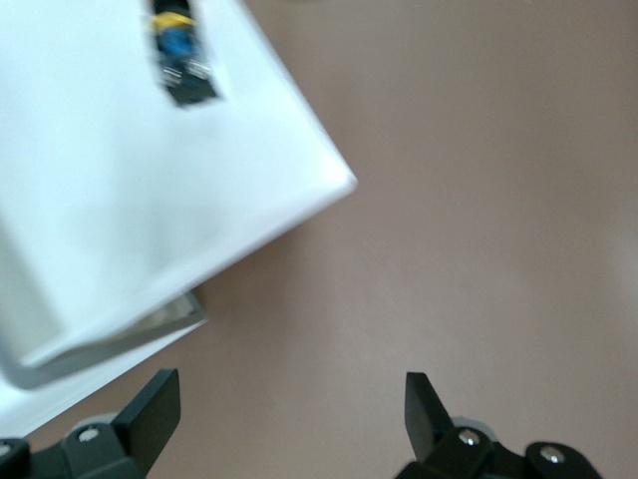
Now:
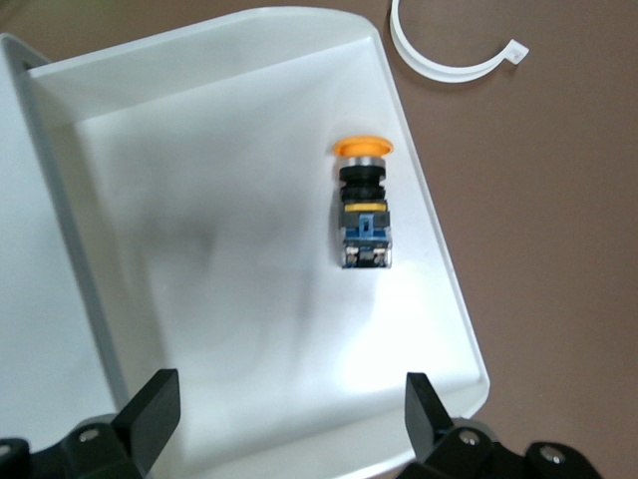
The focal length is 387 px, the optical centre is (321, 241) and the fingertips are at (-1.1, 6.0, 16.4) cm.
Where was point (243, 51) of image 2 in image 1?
out of view
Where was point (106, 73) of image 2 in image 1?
out of view
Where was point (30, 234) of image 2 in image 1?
out of view
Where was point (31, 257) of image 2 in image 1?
out of view
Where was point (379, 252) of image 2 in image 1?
[202, 76]
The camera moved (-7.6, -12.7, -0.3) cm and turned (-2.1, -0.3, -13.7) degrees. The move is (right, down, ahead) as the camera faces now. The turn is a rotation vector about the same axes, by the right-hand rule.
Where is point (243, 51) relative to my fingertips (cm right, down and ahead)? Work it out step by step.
Match in image 1: out of view, so can't triangulate
Depth by eye ≈ 24.2 cm
Right of the camera = (x - centre x) × depth / focal length = (243 - 321) × 24.2 / 387 = -4.9 cm
Down from the camera = (y - centre y) × depth / focal length = (51 - 241) × 24.2 / 387 = -11.9 cm
From the fingertips = (right, down, depth) - fingertips = (-4.9, -11.9, 24.2) - (-1.1, 6.0, 16.4) = (-3.8, -17.9, 7.8) cm
Between the fingers? no
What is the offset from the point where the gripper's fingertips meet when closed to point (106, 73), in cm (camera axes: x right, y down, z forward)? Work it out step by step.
Match in image 1: out of view, so can't triangulate
Depth by eye ≈ 22.5 cm
Right of the camera ≈ -12.7 cm
Down from the camera ≈ -9.9 cm
From the fingertips = (right, down, depth) - fingertips = (-12.7, -9.9, 22.5) - (-1.1, 6.0, 16.4) = (-11.6, -15.9, 6.1) cm
Between the fingers? no
